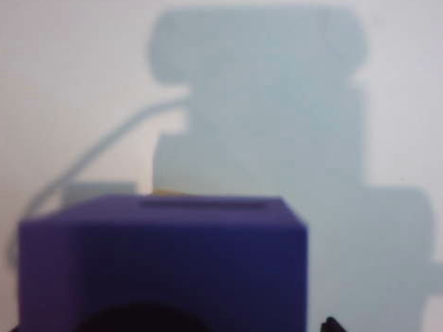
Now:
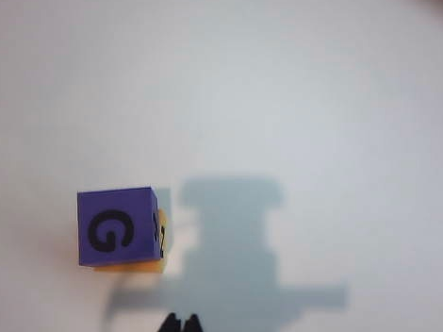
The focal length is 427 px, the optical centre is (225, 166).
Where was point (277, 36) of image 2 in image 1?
out of view
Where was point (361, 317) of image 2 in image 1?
out of view
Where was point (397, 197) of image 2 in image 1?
out of view
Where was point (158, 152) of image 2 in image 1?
[265, 49]
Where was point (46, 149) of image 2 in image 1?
[6, 21]
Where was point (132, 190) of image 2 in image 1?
[220, 251]
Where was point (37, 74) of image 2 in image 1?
out of view
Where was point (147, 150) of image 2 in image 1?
[238, 42]
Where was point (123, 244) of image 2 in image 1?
out of view
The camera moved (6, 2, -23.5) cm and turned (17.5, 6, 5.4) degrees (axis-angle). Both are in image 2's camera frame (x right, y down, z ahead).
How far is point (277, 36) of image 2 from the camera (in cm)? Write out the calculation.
Same point in image 1: out of view, so can't triangulate
Depth ~ 44.8 cm
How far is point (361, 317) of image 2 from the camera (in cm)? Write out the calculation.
Same point in image 1: out of view, so can't triangulate
Depth ~ 38.9 cm
